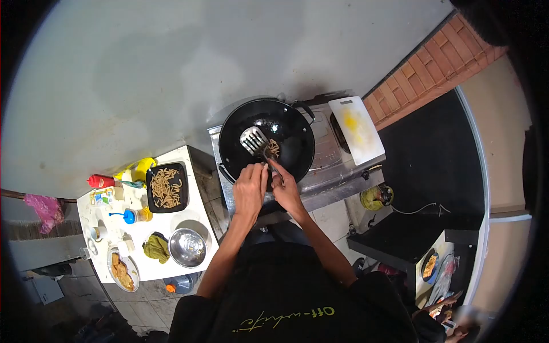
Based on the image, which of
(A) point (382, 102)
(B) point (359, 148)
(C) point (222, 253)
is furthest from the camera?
(A) point (382, 102)

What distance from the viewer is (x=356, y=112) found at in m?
0.68

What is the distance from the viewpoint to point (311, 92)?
71.6 cm

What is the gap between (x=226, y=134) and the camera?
0.55m

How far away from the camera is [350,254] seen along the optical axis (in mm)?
1527

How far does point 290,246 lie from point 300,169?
256mm

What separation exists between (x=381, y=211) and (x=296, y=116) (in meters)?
1.50

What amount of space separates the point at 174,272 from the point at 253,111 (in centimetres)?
81.9

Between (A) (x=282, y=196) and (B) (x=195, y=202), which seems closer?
(A) (x=282, y=196)

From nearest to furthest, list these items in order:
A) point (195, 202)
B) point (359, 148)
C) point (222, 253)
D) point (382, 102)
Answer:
point (222, 253)
point (359, 148)
point (195, 202)
point (382, 102)

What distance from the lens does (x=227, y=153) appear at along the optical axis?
0.55 meters

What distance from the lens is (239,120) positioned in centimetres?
56.0

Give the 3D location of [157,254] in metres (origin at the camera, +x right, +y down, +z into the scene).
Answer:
(-0.529, 0.398, 0.642)

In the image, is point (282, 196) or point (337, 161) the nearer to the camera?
point (282, 196)

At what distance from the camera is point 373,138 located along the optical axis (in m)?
0.67

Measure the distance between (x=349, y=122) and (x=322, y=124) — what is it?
0.12m

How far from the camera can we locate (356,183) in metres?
0.78

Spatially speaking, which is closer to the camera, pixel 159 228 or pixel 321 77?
pixel 321 77

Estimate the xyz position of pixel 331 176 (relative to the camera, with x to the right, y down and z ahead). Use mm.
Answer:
(258, 23, 690)

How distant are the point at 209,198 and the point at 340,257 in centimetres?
131.0

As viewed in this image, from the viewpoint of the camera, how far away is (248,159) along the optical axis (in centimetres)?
60.2

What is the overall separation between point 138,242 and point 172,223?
0.830 feet

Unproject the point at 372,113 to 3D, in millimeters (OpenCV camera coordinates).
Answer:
(676, -378, 967)
